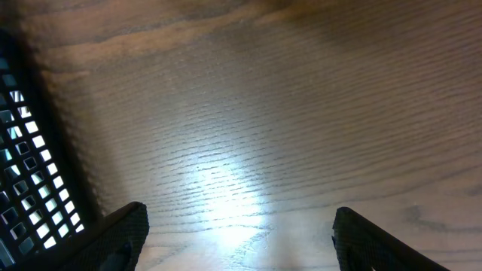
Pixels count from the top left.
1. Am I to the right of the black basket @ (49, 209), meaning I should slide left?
yes
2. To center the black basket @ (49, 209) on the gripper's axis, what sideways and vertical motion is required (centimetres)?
14.7 to the left, then 5.9 down
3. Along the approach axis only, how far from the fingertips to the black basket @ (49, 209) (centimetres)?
7.3
